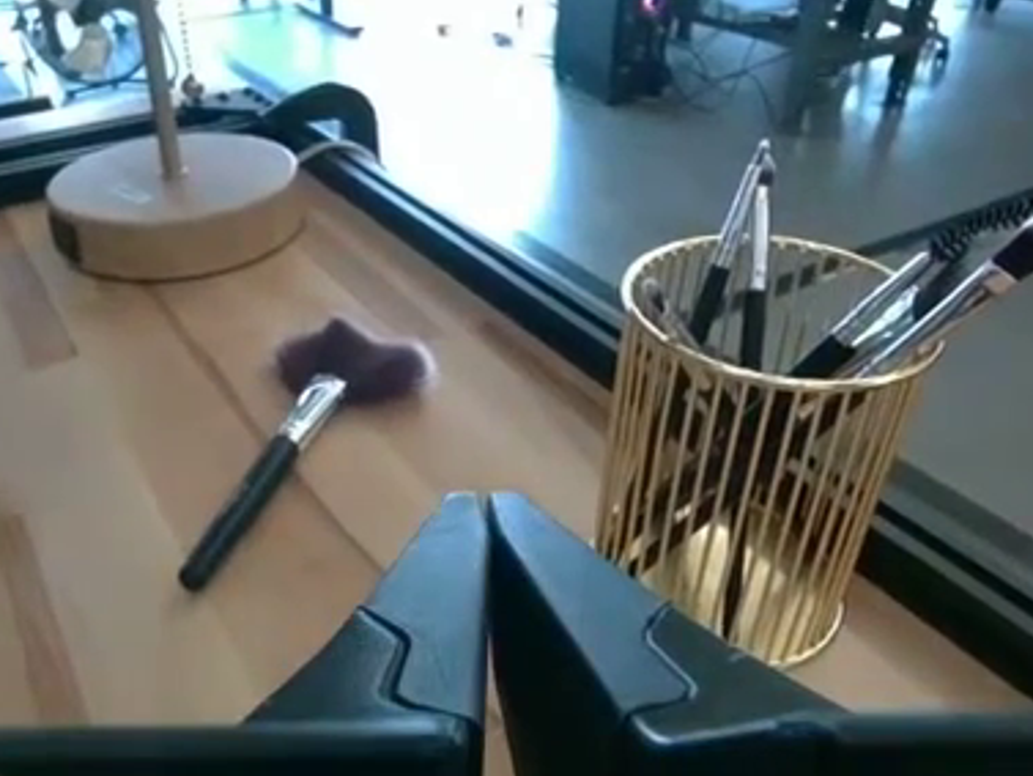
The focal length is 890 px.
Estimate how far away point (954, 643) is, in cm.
26.3
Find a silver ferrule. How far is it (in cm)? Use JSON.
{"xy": [324, 393], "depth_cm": 35.9}
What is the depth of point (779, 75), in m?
3.32
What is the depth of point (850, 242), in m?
2.35
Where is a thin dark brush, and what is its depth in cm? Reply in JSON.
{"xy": [379, 366], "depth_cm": 37.2}
